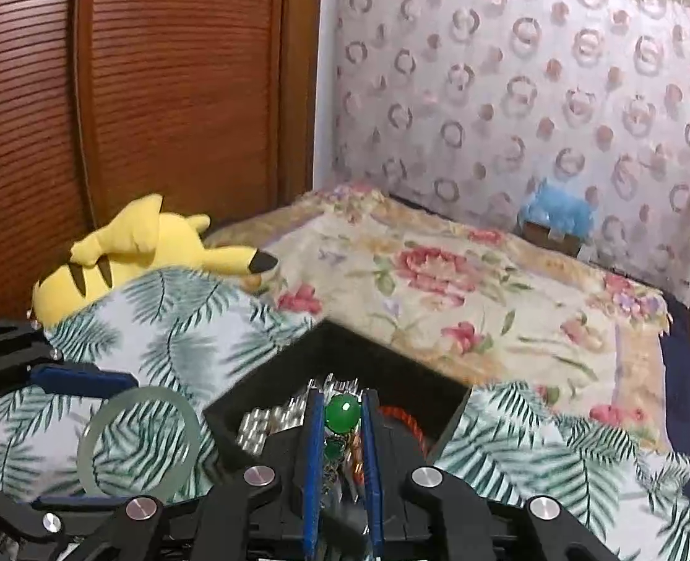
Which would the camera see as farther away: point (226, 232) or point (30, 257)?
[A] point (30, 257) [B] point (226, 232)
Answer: B
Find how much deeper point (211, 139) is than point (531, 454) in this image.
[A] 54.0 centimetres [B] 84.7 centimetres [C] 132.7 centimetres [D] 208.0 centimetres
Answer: B
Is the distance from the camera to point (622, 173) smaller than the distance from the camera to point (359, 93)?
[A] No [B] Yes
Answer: B
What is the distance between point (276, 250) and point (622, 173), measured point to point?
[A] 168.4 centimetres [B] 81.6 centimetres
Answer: A
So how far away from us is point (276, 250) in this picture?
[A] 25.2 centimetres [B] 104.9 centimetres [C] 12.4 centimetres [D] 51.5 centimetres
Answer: B
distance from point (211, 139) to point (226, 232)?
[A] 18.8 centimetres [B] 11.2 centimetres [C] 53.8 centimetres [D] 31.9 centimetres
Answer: D
